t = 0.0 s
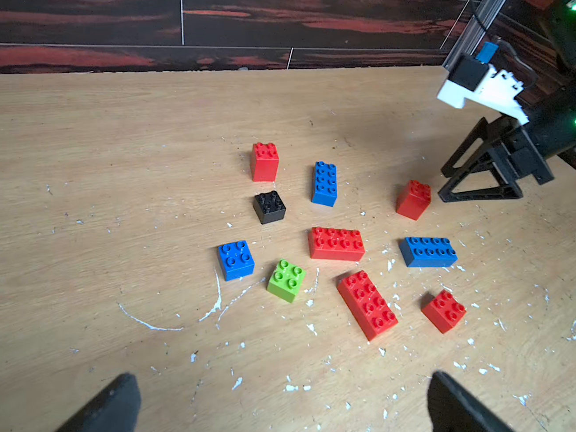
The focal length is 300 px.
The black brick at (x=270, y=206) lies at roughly 0.366 m from the camera.
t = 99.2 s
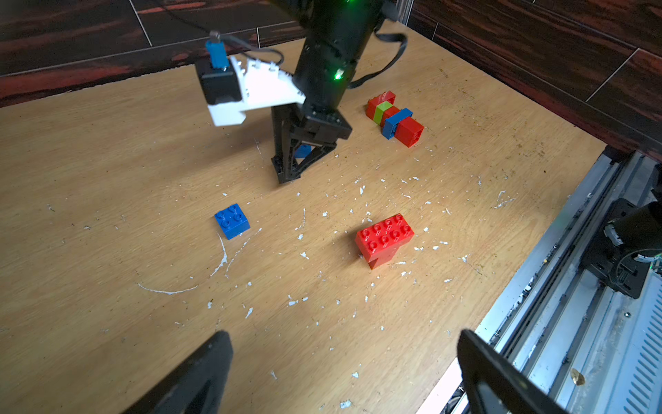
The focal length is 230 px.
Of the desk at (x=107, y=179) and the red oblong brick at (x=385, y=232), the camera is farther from the desk.
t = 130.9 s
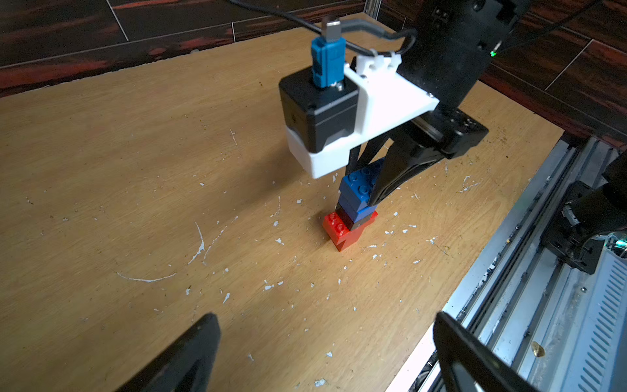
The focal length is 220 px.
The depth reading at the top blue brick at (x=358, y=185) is 0.214 m.
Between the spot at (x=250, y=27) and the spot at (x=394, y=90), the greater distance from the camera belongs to the spot at (x=250, y=27).
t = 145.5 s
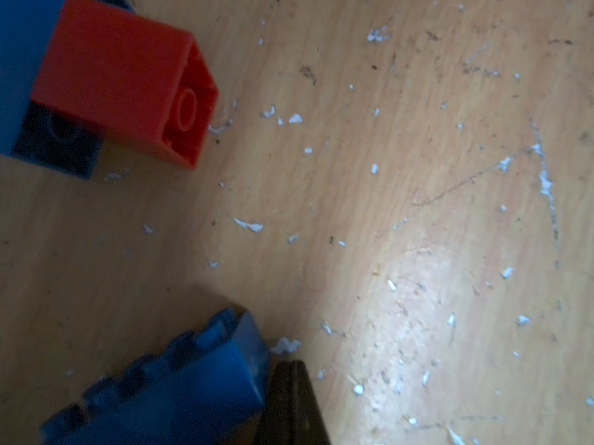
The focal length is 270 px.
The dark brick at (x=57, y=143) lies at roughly 0.084 m from the camera.
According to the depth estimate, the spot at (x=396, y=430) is 0.105 m from the camera.
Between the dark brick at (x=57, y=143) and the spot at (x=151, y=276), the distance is 0.052 m.
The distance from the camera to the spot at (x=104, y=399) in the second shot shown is 0.212 m.
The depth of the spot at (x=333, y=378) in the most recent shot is 0.104 m.
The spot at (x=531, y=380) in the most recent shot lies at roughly 0.109 m from the camera.
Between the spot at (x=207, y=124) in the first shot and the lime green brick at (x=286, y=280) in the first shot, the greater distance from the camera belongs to the spot at (x=207, y=124) in the first shot.
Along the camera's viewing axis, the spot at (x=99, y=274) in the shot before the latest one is 0.255 m out.
